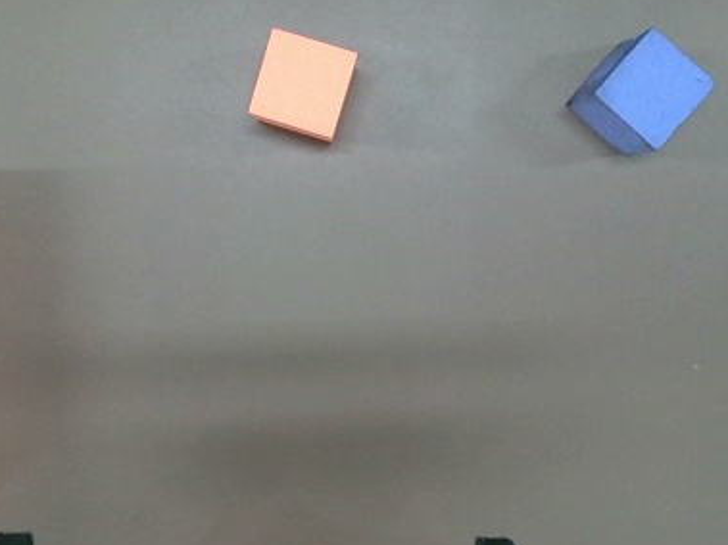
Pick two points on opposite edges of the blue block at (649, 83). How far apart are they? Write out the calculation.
Physical span ≈ 7.7 cm
Edges: (602, 137), (680, 50)
Span in the image = √((680 - 602)² + (137 - 50)²) = 117 px
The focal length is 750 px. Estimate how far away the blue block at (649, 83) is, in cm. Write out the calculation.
Depth = focal length × physical span / span in the image = 750 × 7.7 / 117 = 49.4 cm
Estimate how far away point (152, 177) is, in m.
0.573
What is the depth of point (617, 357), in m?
0.578
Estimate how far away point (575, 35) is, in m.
0.553
